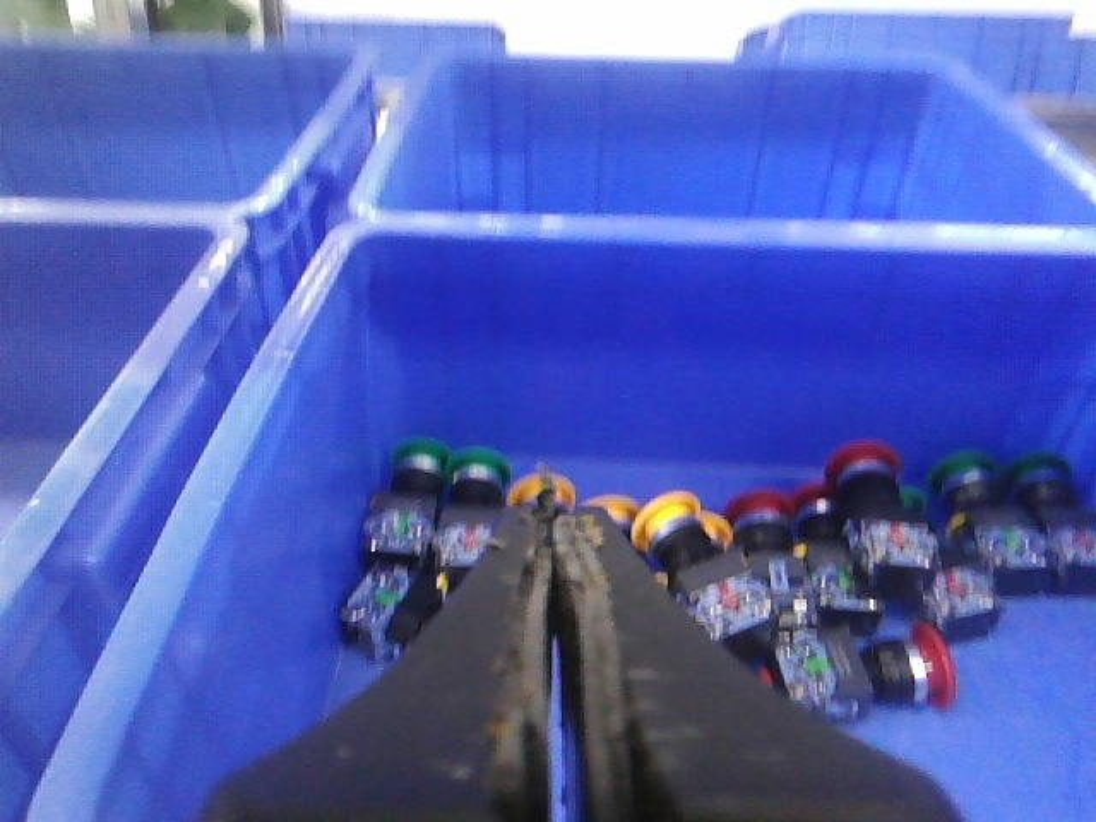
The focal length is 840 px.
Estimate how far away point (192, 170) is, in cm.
73.2
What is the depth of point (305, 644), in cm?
35.4
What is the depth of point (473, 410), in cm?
48.9
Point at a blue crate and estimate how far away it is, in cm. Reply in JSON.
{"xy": [887, 141], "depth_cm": 71.0}
